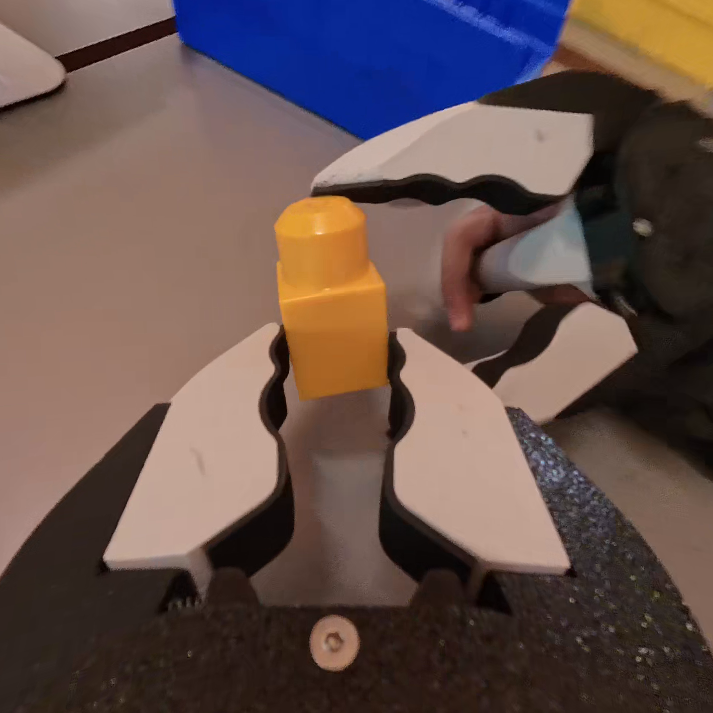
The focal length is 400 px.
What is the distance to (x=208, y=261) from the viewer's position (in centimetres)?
23.4

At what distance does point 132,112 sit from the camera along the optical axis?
28.6 cm

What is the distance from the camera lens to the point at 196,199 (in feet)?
0.845

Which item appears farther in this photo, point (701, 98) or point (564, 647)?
point (701, 98)

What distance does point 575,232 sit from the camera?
15.9cm

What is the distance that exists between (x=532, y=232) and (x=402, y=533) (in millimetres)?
140

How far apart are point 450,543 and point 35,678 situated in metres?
0.058

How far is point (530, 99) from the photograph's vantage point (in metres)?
0.132

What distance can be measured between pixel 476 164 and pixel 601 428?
7.56 inches

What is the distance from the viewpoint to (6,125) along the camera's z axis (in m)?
0.249

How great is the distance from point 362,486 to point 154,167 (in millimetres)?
241

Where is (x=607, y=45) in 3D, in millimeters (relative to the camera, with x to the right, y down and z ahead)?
(336, -417, 573)

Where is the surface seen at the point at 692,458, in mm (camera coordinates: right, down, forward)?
(204, 63, 256)

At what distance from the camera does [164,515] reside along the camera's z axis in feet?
0.216

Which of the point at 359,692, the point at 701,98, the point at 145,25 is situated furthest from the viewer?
the point at 701,98

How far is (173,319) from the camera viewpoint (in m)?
0.209

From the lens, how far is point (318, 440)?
0.641ft

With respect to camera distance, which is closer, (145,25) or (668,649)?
(668,649)

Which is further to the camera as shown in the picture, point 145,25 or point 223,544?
point 145,25

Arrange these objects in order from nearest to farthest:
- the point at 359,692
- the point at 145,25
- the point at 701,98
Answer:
the point at 359,692
the point at 145,25
the point at 701,98

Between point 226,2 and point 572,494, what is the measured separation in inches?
15.40

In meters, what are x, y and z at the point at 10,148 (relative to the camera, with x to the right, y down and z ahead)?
(-0.212, -0.126, 0.240)

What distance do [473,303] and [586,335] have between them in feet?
0.243
